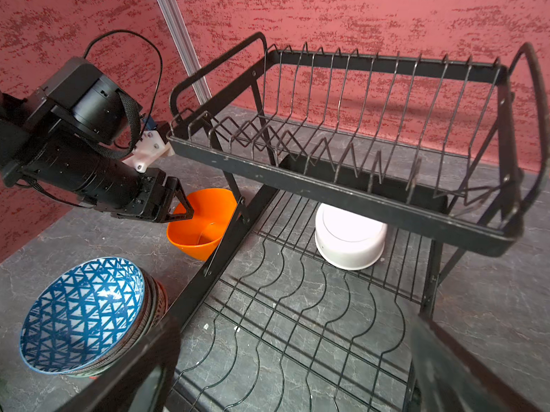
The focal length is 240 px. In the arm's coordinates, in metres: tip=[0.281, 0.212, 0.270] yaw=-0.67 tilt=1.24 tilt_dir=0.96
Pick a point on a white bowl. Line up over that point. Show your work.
White bowl: pixel (350, 235)
Where the gripper would land: (326, 404)
Gap right in the image: about 0.052 m
Gap up in the image: about 0.163 m
Image right, in the arm's axes = (cos(yaw), sin(yaw)) = (cos(-0.67), sin(-0.67)) = (0.784, -0.621)
Image up, in the arm's axes = (-sin(yaw), cos(yaw)) = (0.621, 0.784)
Move = gap right * image right + gap up * image up = 0.052 * (0.784, -0.621) + 0.163 * (0.621, 0.784) = (0.142, 0.096) m
New position = tip + move = (0.281, 0.212) + (0.142, 0.096) = (0.423, 0.308) m
Distance to move = sqrt(0.142^2 + 0.096^2) = 0.171 m
Lined up before the move (within 0.02 m)? 0.171 >= 0.02, so no
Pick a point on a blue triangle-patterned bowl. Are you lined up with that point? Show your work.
Blue triangle-patterned bowl: pixel (83, 313)
Where the gripper would land: (326, 404)
Gap right in the image: about -0.291 m
Gap up in the image: about 0.077 m
Image right, in the arm's axes = (cos(yaw), sin(yaw)) = (cos(-0.67), sin(-0.67)) = (0.784, -0.621)
Image up, in the arm's axes = (-sin(yaw), cos(yaw)) = (0.621, 0.784)
Move = gap right * image right + gap up * image up = -0.291 * (0.784, -0.621) + 0.077 * (0.621, 0.784) = (-0.180, 0.241) m
New position = tip + move = (0.281, 0.212) + (-0.180, 0.241) = (0.101, 0.453) m
Distance to move = sqrt((-0.180)^2 + 0.241^2) = 0.301 m
Lined up (within 0.02 m)? 0.301 >= 0.02, so no
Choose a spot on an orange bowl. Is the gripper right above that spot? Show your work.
Orange bowl: pixel (196, 235)
Where the gripper would land: (326, 404)
Gap right in the image: about -0.218 m
Gap up in the image: about 0.228 m
Image right, in the arm's axes = (cos(yaw), sin(yaw)) = (cos(-0.67), sin(-0.67)) = (0.784, -0.621)
Image up, in the arm's axes = (-sin(yaw), cos(yaw)) = (0.621, 0.784)
Move = gap right * image right + gap up * image up = -0.218 * (0.784, -0.621) + 0.228 * (0.621, 0.784) = (-0.029, 0.314) m
New position = tip + move = (0.281, 0.212) + (-0.029, 0.314) = (0.252, 0.526) m
Distance to move = sqrt((-0.029)^2 + 0.314^2) = 0.315 m
Lined up (within 0.02 m)? 0.315 >= 0.02, so no
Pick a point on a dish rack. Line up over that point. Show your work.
Dish rack: pixel (294, 329)
Where the gripper would land: (326, 404)
Gap right in the image: about -0.034 m
Gap up in the image: about 0.072 m
Image right, in the arm's axes = (cos(yaw), sin(yaw)) = (cos(-0.67), sin(-0.67)) = (0.784, -0.621)
Image up, in the arm's axes = (-sin(yaw), cos(yaw)) = (0.621, 0.784)
Move = gap right * image right + gap up * image up = -0.034 * (0.784, -0.621) + 0.072 * (0.621, 0.784) = (0.018, 0.078) m
New position = tip + move = (0.281, 0.212) + (0.018, 0.078) = (0.299, 0.290) m
Distance to move = sqrt(0.018^2 + 0.078^2) = 0.080 m
Lined up before the move (within 0.02 m)? 0.080 >= 0.02, so no
